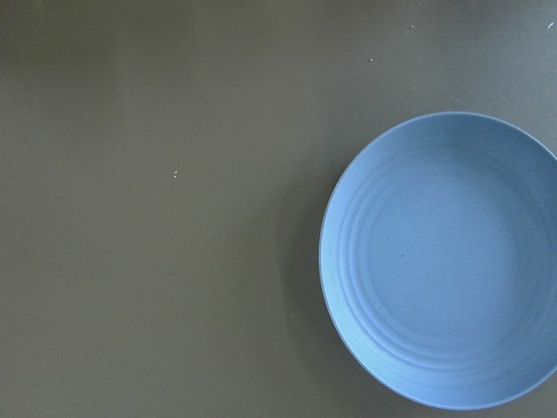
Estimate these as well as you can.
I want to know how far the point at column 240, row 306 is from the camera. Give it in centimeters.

31.0 cm.

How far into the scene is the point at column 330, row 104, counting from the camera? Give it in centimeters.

33.3 cm.

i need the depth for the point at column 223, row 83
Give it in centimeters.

32.4 cm.

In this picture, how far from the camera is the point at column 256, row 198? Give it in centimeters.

31.9 cm.

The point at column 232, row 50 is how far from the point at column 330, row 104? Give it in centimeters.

9.0 cm.

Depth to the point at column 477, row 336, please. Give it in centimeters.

32.0 cm.

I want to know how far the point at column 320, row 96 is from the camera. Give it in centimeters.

33.3 cm.

